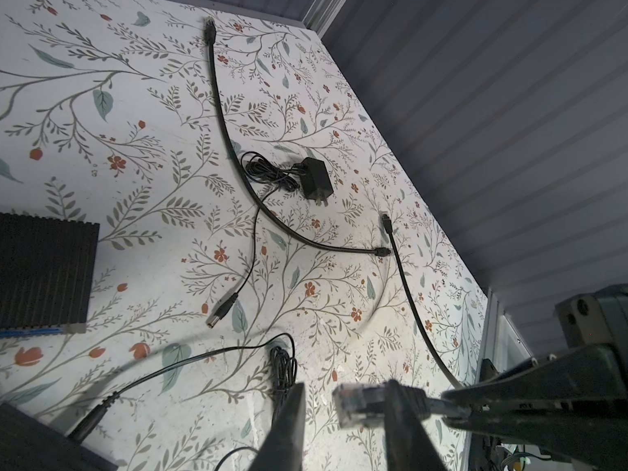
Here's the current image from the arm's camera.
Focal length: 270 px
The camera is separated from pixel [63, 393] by 0.190 meters.
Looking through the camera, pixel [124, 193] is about 0.258 meters away.
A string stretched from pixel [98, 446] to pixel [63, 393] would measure 0.038 meters.
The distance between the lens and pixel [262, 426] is 0.243 meters.
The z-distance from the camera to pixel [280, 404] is 0.249 meters.
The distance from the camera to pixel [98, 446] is 0.188 meters.
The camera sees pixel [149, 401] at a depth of 0.210 meters.
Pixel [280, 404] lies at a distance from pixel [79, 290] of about 0.169 meters.
